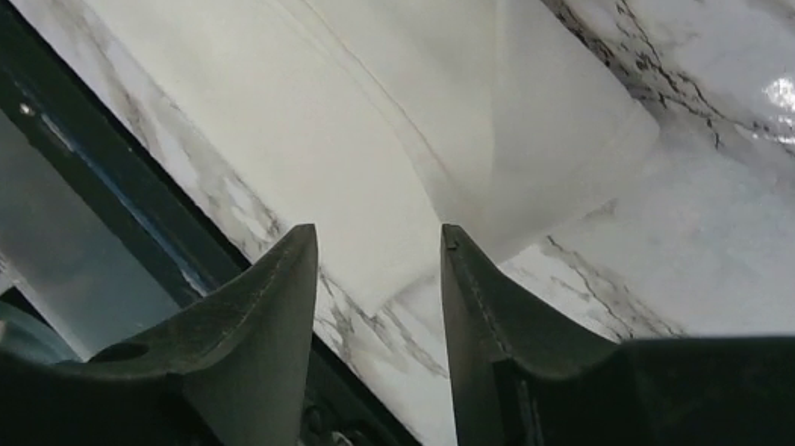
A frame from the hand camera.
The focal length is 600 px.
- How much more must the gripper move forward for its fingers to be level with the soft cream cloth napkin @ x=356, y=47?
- Looks like 3.6 inches.
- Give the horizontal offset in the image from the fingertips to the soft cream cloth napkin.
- For the soft cream cloth napkin: 0.4 inches left.
